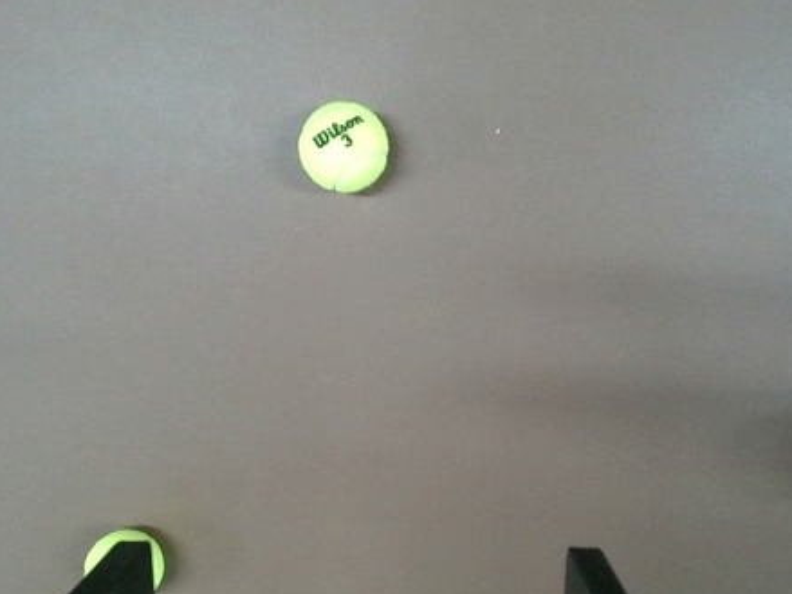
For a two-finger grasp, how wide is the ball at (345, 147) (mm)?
68 millimeters.
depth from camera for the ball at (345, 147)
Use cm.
51.4 centimeters.
